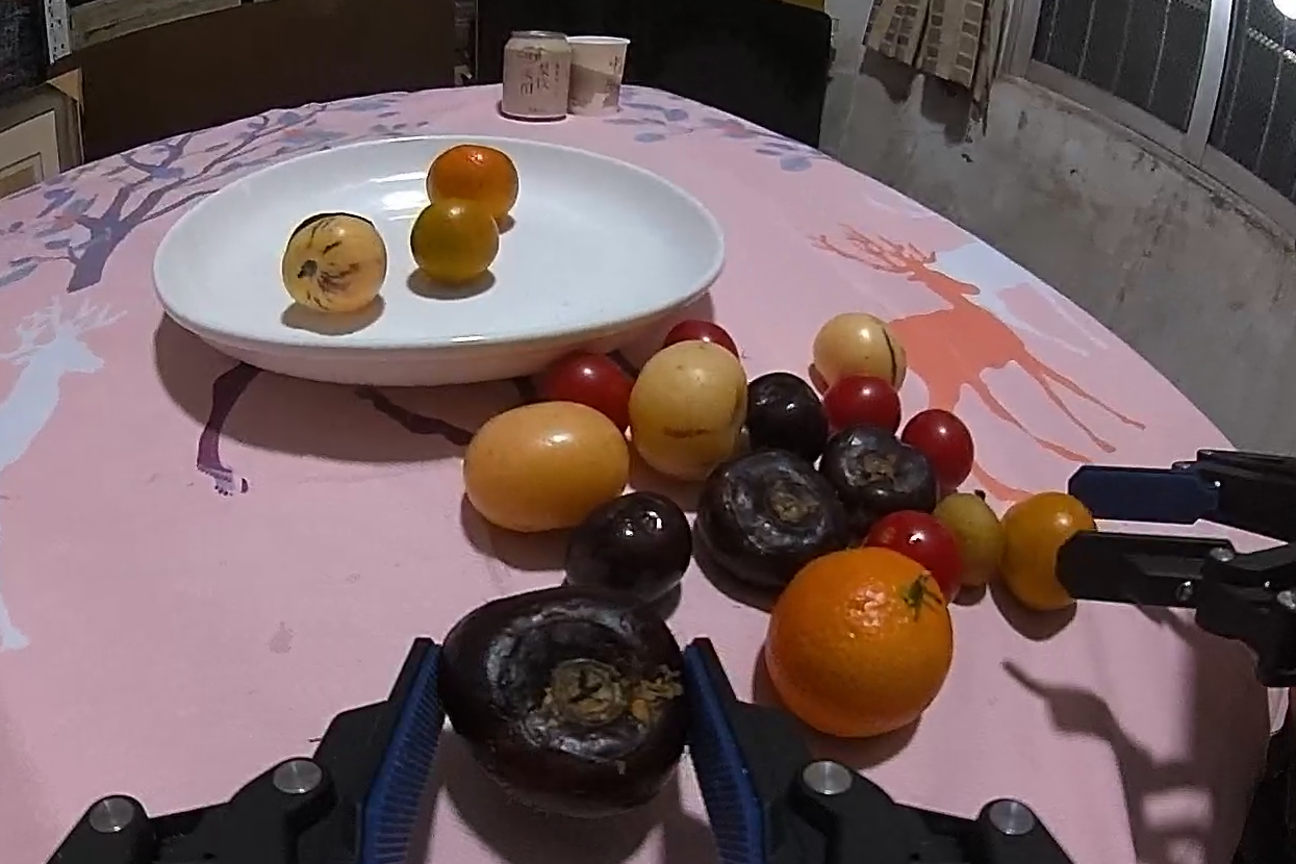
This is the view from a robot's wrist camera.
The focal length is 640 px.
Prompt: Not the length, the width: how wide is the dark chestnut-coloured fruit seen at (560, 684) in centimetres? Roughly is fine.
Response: 4 centimetres

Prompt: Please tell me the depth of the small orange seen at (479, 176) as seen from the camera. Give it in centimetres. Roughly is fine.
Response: 28 centimetres

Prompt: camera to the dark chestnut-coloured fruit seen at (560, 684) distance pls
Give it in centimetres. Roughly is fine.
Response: 11 centimetres

